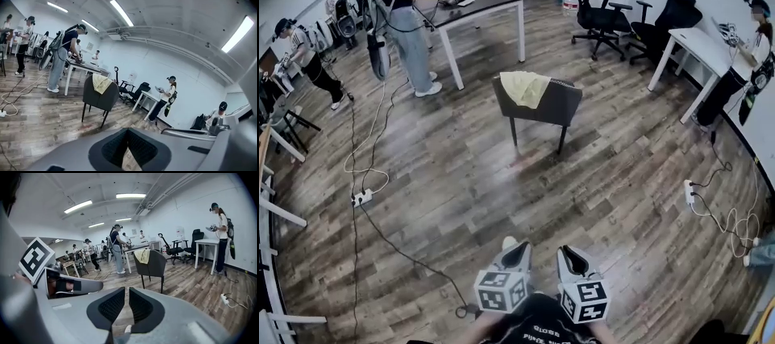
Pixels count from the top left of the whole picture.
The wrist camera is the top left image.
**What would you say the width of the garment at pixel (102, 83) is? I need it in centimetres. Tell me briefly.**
The garment at pixel (102, 83) measures 17 cm across.

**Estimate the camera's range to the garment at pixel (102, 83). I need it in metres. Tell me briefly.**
The distance between the lens and the garment at pixel (102, 83) is 0.62 m.

